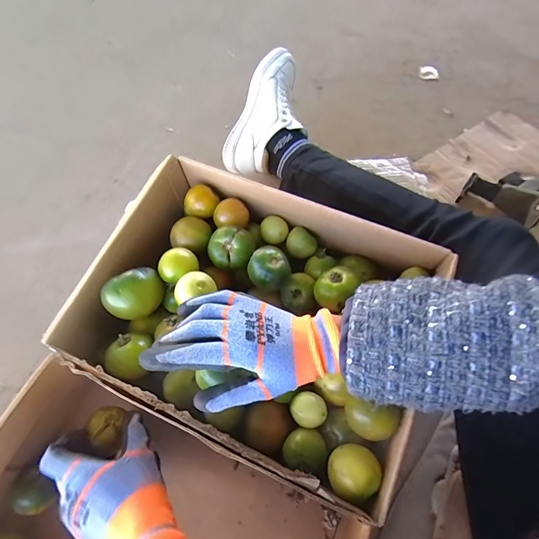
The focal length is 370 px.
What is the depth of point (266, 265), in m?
0.402
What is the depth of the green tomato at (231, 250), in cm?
44.8
